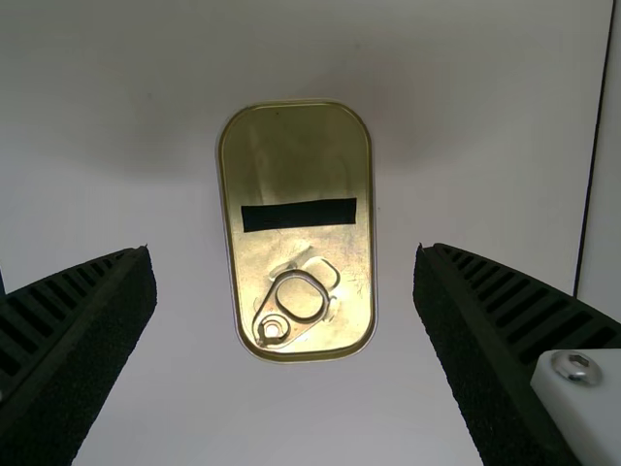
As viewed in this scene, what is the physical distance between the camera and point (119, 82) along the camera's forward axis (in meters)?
0.173

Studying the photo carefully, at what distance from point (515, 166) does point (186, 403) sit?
216 mm

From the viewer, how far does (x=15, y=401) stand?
0.061 m

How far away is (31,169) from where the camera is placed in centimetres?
18.0

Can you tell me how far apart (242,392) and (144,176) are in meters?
0.127

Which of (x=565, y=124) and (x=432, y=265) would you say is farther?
(x=565, y=124)

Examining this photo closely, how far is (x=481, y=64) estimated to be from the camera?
179mm

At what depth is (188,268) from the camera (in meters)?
0.194

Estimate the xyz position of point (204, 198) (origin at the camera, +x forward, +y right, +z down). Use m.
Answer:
(0.186, -0.052, -0.017)

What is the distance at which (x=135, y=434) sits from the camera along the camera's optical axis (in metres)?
0.214

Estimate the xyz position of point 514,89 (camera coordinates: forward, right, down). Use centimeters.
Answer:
(18.2, 9.8, -6.9)

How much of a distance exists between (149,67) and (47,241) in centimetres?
9.9

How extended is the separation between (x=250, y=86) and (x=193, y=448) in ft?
0.656

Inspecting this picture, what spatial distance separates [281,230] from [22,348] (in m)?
0.090

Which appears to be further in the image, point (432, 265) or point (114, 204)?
point (114, 204)

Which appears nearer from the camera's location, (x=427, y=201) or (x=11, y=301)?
(x=11, y=301)

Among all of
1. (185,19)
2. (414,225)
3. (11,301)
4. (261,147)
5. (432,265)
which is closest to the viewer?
(11,301)

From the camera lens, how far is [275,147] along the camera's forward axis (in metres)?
0.139

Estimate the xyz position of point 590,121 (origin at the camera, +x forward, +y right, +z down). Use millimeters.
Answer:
(187, 139, -55)

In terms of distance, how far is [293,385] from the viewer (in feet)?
0.694

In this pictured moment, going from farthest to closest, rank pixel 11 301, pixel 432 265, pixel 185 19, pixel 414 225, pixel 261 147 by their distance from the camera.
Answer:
pixel 414 225 > pixel 185 19 > pixel 261 147 > pixel 432 265 > pixel 11 301

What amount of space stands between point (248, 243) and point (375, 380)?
4.67 inches

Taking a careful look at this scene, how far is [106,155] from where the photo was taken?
0.180m
